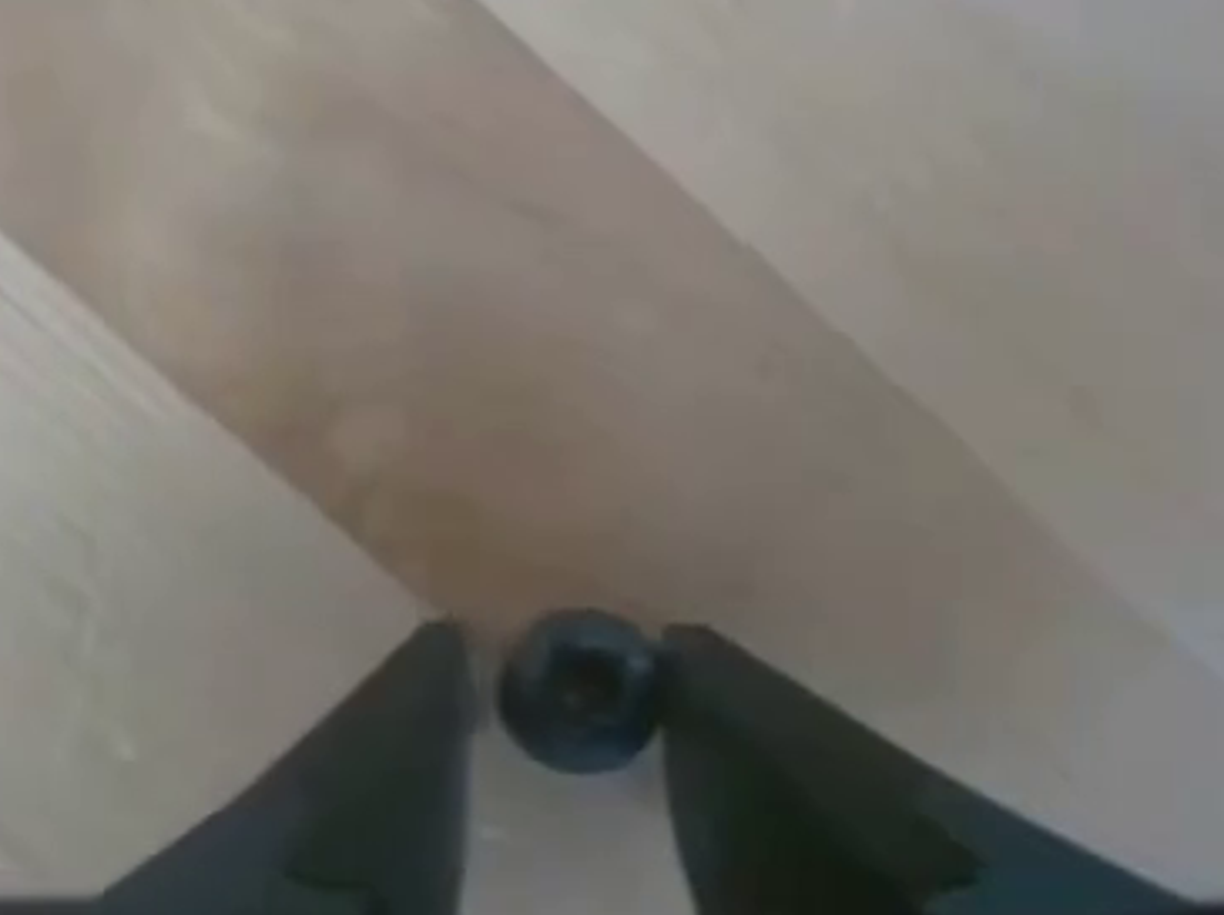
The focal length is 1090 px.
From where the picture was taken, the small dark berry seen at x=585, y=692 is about 9.4 centimeters away.
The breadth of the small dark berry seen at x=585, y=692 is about 1.4 centimeters.
